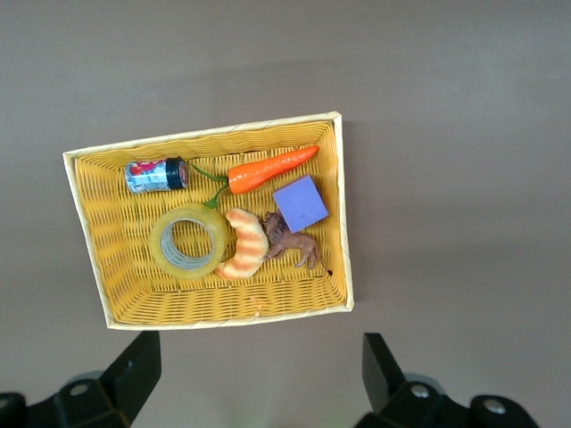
The yellow woven tray has a width of 38.3 cm.
To grasp the tape, the gripper must open about 11.0 cm.
